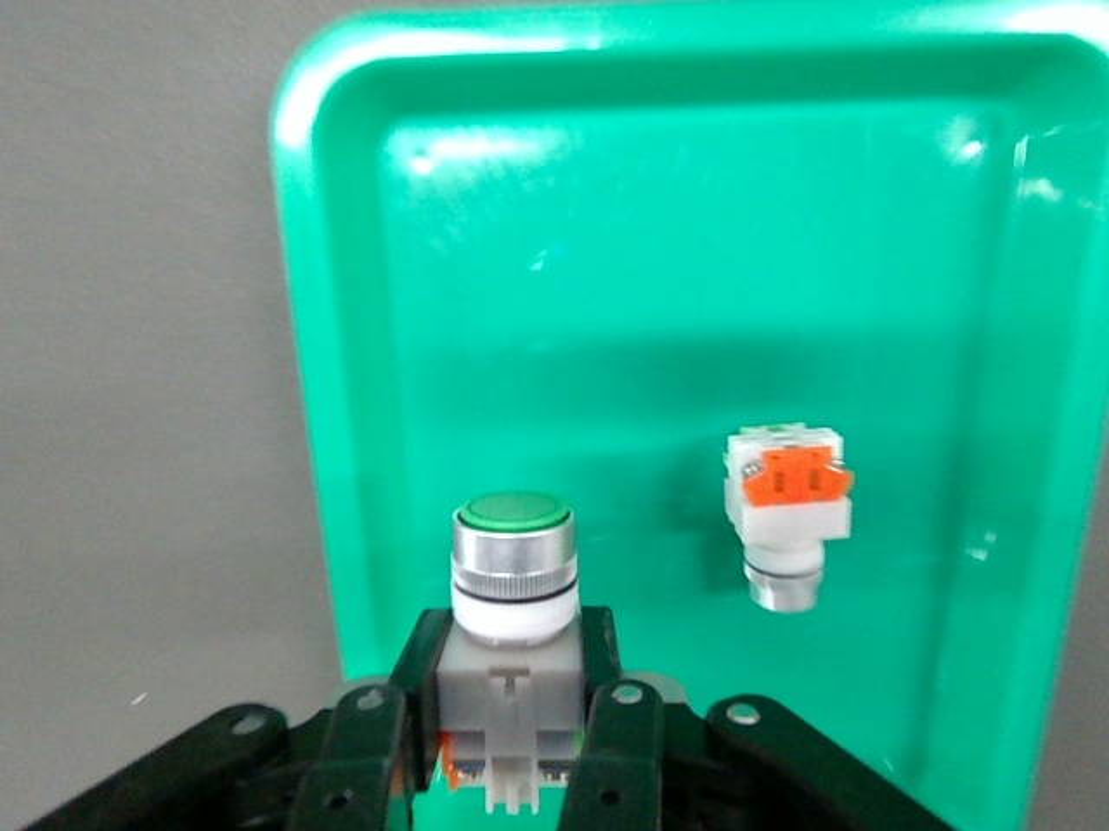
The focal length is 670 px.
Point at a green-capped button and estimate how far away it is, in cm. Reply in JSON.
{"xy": [498, 511], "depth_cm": 15.3}
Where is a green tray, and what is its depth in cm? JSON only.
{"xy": [595, 241], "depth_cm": 23.2}
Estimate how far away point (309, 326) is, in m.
0.21
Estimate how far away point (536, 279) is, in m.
0.24
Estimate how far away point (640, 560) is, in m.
0.27
